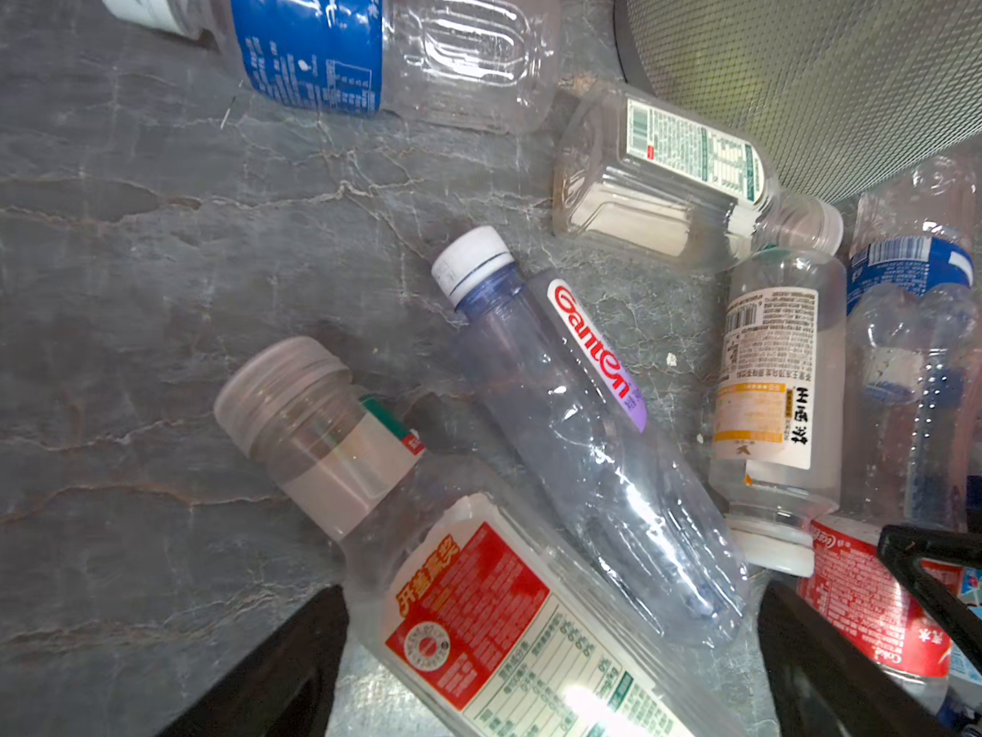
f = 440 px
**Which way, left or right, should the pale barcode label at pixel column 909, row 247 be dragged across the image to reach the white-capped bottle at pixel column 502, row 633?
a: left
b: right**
a

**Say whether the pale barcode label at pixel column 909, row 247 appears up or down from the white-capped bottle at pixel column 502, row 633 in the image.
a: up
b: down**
a

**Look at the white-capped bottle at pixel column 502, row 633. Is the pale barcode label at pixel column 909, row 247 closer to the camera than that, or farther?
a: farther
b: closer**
a

